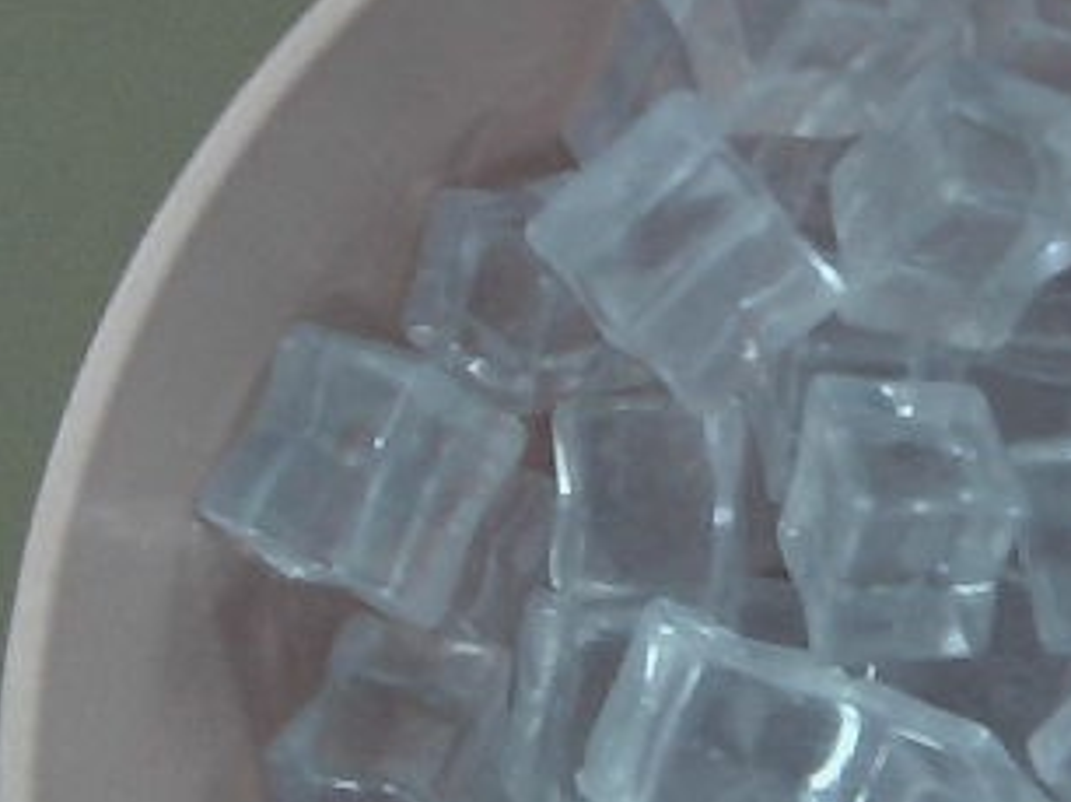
width across the ice at (362, 474) - 26 mm
depth to the ice at (362, 474) - 170 mm
